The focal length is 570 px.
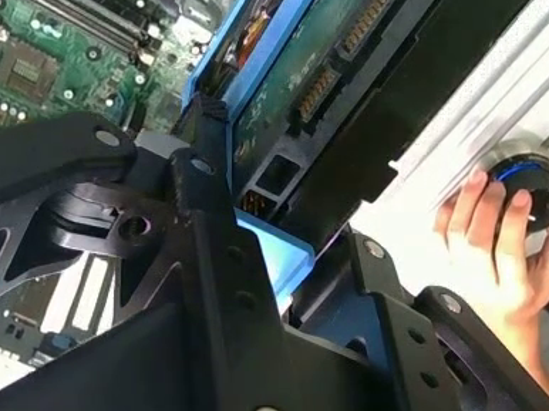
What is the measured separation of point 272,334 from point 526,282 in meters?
0.444

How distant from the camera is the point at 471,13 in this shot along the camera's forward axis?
0.107m

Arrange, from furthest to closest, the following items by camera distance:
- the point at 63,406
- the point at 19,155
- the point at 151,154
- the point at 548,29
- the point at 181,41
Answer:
the point at 548,29, the point at 181,41, the point at 151,154, the point at 19,155, the point at 63,406

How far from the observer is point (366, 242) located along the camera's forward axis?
5.14 inches

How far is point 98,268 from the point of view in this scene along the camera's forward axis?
485 millimetres

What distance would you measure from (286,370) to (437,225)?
45.4cm

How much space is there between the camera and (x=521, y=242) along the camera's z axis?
0.446 meters

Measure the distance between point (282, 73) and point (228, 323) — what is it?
0.077m

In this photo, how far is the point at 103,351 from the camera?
0.230 feet

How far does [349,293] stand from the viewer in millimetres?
118

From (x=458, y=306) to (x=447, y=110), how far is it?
1.218 feet

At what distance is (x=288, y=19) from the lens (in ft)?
0.463

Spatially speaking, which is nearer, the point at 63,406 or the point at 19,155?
the point at 63,406

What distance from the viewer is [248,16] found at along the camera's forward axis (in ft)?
0.596

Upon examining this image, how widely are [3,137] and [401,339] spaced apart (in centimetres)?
7.3

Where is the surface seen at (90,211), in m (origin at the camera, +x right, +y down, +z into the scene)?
(-0.034, 0.001, 0.103)

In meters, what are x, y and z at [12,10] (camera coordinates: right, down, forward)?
(-0.187, -0.139, 0.380)

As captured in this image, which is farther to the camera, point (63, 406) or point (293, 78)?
point (293, 78)

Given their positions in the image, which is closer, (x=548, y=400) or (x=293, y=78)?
(x=548, y=400)

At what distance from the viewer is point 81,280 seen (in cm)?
46.1

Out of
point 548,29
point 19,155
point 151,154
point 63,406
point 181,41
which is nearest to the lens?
point 63,406

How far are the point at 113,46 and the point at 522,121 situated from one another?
1.087 ft

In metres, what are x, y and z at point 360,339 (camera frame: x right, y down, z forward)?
(0.015, 0.024, 0.103)
